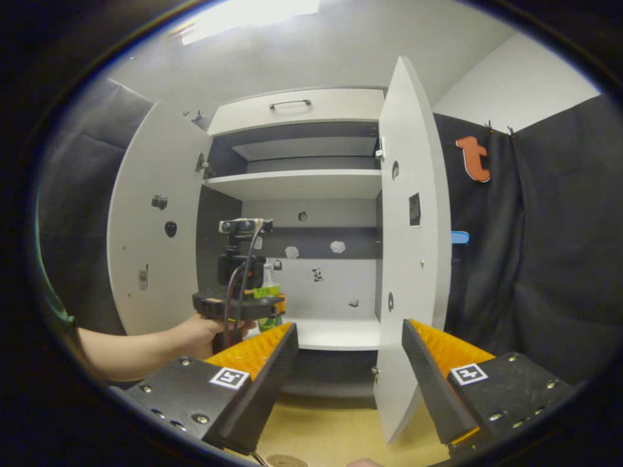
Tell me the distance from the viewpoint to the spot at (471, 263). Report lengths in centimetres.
71.6 centimeters
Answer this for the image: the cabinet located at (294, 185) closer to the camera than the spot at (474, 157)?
yes
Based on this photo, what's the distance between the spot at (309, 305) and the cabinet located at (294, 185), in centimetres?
48.0 centimeters
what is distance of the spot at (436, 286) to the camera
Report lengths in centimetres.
16.0 centimeters
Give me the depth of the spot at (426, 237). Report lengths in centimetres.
19.0 centimeters
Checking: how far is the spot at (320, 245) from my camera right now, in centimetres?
72.8 centimeters
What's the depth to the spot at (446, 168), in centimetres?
73.2 centimeters
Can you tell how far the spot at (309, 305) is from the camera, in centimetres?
72.1 centimeters
